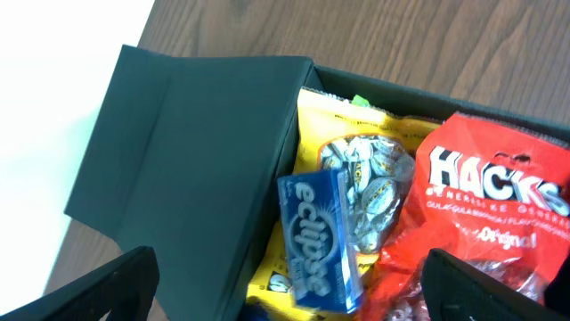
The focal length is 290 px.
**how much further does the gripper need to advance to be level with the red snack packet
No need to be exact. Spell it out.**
Forty-nine millimetres.

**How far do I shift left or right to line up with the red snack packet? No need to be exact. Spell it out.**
Right one hundred one millimetres.

